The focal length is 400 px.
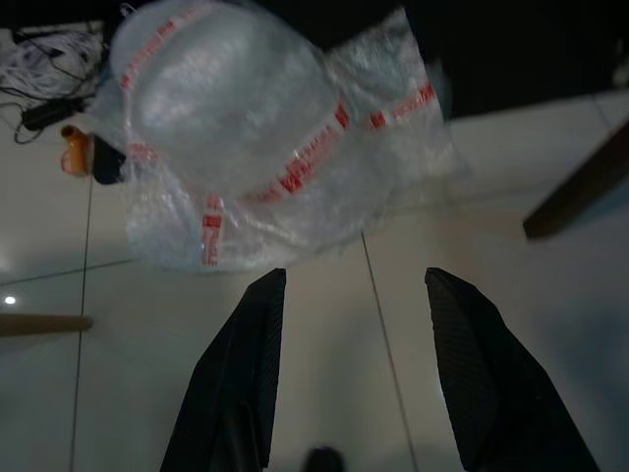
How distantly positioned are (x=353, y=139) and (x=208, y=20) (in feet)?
0.934

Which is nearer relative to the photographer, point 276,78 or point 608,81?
point 276,78

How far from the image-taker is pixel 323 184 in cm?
68.8

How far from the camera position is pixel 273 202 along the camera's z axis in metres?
0.699

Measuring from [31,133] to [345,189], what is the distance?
79.1 cm

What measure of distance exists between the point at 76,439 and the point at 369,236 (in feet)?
2.079

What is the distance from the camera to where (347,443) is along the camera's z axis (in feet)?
2.213

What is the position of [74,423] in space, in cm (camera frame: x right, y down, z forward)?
(-42.5, 33.6, 70.8)

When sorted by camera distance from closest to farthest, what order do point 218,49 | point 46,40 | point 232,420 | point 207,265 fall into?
point 232,420
point 218,49
point 207,265
point 46,40

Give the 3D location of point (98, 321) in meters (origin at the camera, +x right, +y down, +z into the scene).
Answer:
(-0.416, 0.170, 0.770)

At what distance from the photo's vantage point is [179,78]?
20.96 inches

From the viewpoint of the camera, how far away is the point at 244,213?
0.761 meters

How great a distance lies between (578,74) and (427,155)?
1.335ft

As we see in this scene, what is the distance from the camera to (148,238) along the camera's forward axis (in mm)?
791

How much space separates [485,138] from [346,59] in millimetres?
337

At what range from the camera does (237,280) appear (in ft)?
2.533

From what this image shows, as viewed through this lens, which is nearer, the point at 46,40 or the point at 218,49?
the point at 218,49

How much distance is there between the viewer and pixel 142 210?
2.648 feet

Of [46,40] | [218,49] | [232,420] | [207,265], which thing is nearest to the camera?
[232,420]

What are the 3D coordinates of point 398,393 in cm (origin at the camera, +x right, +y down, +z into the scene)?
(14.3, 27.9, 69.6)

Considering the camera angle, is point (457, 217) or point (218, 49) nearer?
point (218, 49)

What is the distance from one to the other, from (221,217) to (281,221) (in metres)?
0.122

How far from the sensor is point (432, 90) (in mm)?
836
